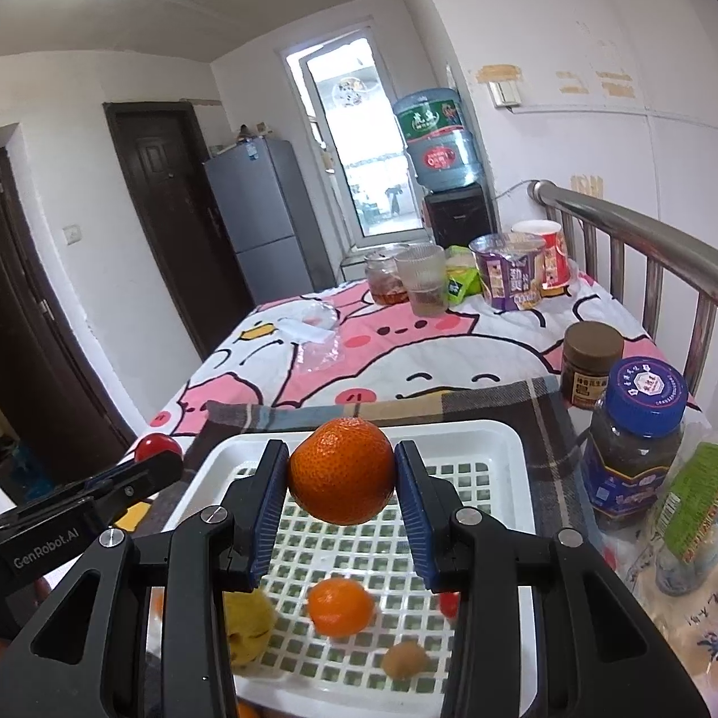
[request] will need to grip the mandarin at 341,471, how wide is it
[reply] Around 3.7 cm, I'd say.
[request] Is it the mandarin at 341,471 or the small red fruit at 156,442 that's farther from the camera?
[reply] The small red fruit.
